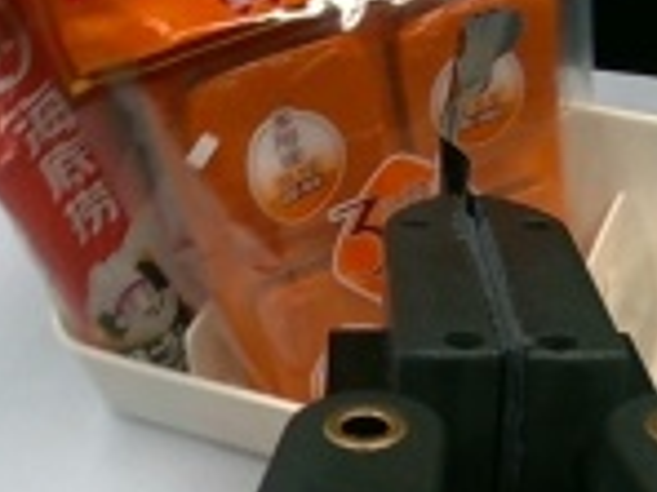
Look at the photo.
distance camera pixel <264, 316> Roughly 0.325 meters from the viewpoint.
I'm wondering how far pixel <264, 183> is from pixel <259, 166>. The distance is about 0.006 meters.
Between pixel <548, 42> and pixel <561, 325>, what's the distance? It's about 0.252 meters.
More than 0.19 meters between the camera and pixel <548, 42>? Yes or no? Yes
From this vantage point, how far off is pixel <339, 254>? Its depth is about 0.322 meters.
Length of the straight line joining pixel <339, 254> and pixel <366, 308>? Just about 0.024 meters.
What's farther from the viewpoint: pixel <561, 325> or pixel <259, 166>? I think pixel <259, 166>.
